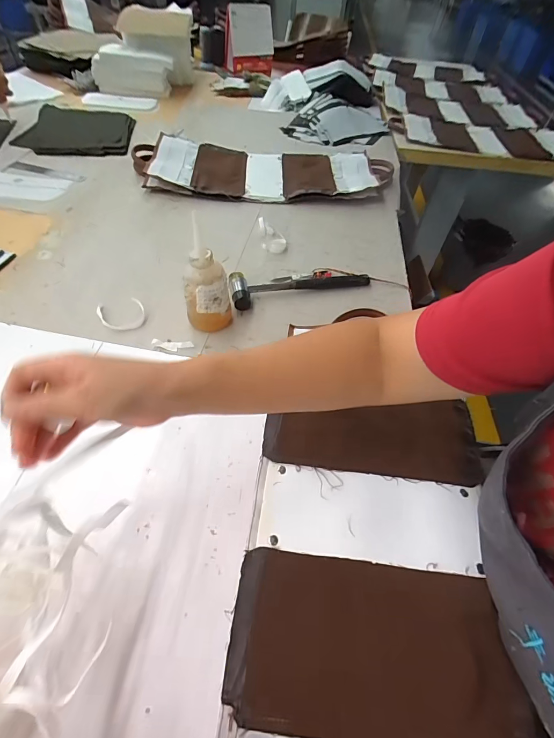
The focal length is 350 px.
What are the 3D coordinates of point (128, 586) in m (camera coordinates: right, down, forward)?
(-0.136, 0.199, 0.317)

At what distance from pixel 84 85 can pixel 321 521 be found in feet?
5.163

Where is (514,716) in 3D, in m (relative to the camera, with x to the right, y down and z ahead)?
(0.185, 0.272, 0.271)

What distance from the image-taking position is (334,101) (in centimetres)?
102.0

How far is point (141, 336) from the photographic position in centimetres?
50.9

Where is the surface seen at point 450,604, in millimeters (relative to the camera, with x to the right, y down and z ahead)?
(158, 215, 317)

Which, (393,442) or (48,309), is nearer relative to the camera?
(393,442)

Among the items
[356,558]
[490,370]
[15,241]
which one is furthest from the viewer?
[15,241]

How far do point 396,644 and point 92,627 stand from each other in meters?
0.259

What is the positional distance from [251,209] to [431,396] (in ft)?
2.085

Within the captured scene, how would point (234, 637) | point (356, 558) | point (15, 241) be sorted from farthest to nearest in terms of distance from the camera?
point (15, 241)
point (356, 558)
point (234, 637)

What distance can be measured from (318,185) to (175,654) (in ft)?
2.776

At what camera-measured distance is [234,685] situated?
0.895 feet

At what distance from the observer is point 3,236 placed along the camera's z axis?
63.9 cm

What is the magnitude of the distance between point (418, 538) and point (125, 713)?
0.943ft

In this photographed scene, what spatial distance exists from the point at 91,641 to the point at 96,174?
89.4 cm

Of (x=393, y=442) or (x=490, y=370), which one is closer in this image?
(x=490, y=370)

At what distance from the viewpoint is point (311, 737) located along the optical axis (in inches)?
10.05

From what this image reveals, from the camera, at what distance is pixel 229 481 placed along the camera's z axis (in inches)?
15.14

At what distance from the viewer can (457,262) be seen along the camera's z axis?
1.648 metres

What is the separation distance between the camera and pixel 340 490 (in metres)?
0.375

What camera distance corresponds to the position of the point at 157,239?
0.651 meters

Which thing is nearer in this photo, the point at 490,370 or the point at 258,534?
the point at 490,370
